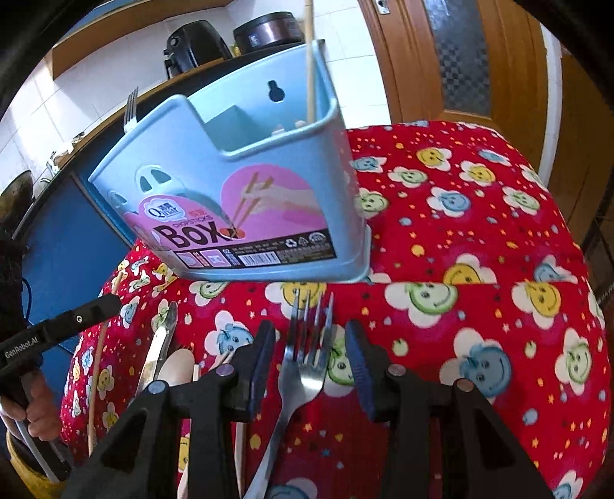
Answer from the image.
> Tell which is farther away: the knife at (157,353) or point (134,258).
point (134,258)
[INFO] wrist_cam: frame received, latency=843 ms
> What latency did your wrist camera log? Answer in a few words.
843 ms
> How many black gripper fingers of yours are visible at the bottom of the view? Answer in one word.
Two
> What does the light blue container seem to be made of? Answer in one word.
Plastic
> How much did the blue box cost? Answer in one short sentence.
I can't tell its price from the photo.
